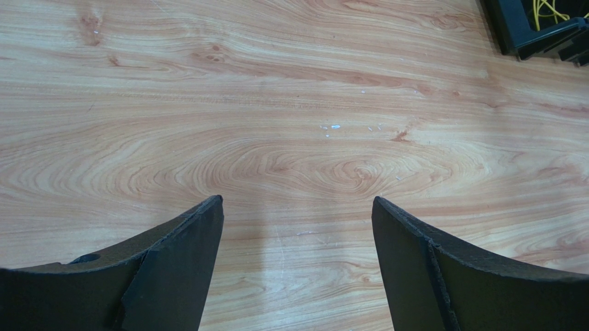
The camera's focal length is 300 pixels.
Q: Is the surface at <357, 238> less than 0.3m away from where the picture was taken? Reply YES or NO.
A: YES
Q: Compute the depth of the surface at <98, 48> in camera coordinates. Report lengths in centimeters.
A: 22.1
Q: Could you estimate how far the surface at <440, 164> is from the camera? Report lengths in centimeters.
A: 31.4
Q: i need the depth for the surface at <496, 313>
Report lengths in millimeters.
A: 56
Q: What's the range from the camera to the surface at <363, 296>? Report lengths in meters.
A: 0.246
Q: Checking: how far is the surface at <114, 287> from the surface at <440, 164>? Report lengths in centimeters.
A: 31.6
